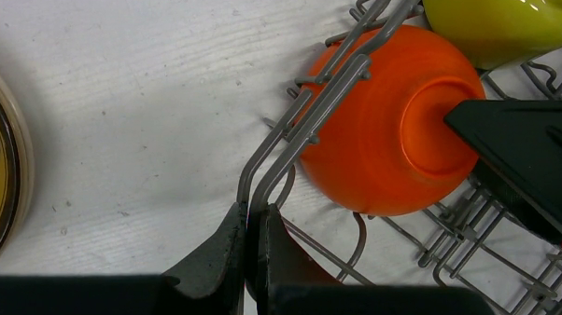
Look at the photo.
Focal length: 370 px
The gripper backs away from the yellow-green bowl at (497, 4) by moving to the left.
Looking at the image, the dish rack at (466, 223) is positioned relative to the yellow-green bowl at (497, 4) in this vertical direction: down.
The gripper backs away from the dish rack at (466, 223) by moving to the left.
